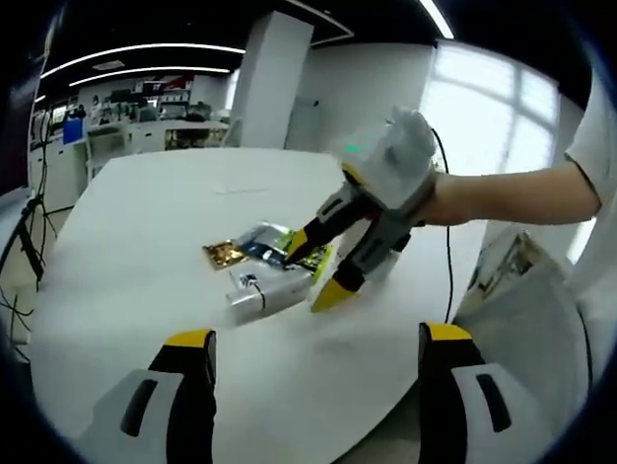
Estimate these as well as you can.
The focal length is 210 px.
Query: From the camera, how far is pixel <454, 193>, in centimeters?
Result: Looks like 15.8 centimeters.
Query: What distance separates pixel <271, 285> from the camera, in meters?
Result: Maybe 0.259 meters.
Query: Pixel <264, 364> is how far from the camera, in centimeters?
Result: Estimated at 19.0 centimeters.
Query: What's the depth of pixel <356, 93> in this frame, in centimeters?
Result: The depth is 259.9 centimeters.
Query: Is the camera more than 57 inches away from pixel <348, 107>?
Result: yes
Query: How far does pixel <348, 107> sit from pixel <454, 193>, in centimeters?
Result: Estimated: 324.6 centimeters.
